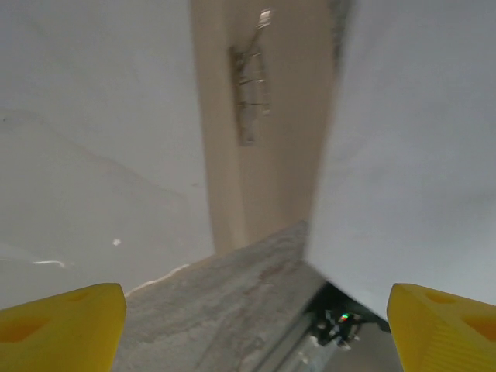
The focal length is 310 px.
[request] Fingertips to the spine clip at (249, 85), what's the distance (centimeters)? Just the number.
[reply] 27.7
